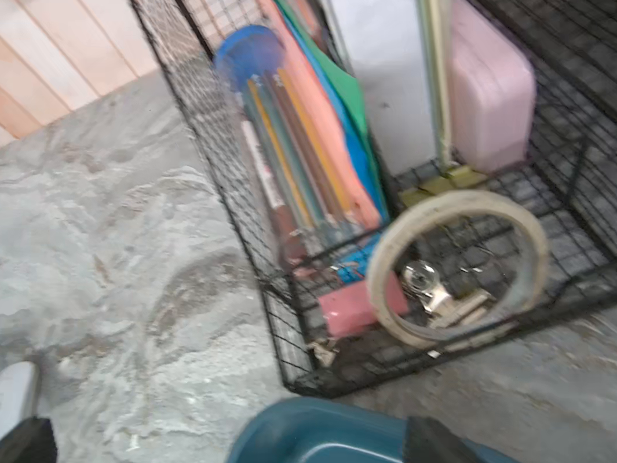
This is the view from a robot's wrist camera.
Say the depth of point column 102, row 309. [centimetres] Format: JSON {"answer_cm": 36.5}
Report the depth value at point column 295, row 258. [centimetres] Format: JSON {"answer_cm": 29.9}
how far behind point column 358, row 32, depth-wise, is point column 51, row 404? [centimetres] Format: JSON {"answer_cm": 13.5}
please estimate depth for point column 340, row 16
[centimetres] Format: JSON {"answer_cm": 19.3}
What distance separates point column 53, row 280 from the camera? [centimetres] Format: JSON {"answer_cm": 40.3}
